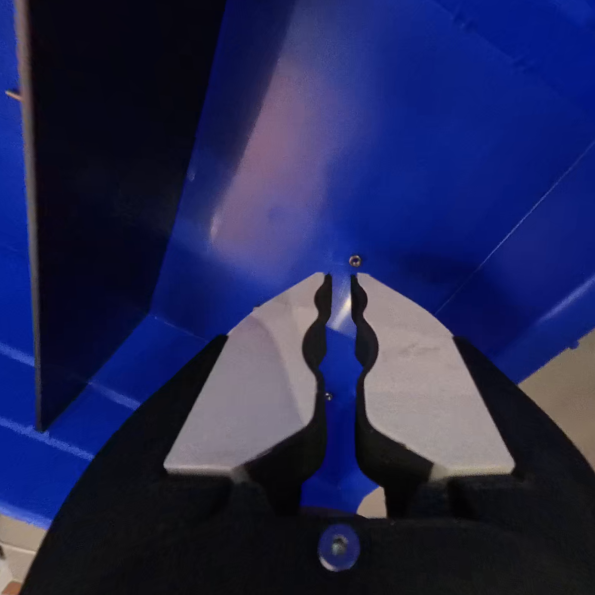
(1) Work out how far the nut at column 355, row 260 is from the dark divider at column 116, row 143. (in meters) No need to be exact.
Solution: The segment joining the nut at column 355, row 260 and the dark divider at column 116, row 143 has a length of 0.10 m.
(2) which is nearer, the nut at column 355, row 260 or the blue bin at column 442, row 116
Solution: Between the nut at column 355, row 260 and the blue bin at column 442, row 116, the one more in the foreground is the blue bin.
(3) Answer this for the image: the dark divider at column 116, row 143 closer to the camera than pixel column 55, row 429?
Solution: yes
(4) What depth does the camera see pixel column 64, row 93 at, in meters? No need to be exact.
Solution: Judging by eye, pixel column 64, row 93 is 0.08 m from the camera.
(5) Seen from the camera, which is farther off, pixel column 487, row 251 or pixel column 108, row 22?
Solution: Depth comparison of pixel column 487, row 251 and pixel column 108, row 22: the farther is pixel column 487, row 251.
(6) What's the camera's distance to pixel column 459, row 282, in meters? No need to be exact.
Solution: In camera coordinates, pixel column 459, row 282 has a depth of 0.15 m.
